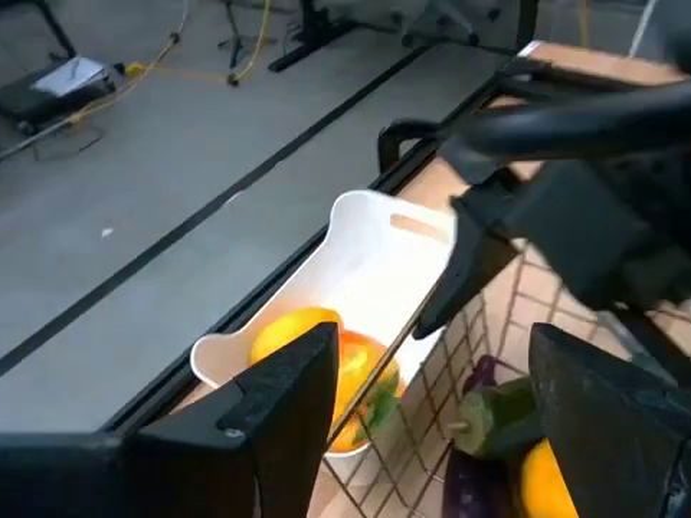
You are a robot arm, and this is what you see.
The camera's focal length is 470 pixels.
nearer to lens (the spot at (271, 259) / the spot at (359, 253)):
the spot at (359, 253)
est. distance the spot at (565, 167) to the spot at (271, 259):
153 centimeters
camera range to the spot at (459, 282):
23 centimeters
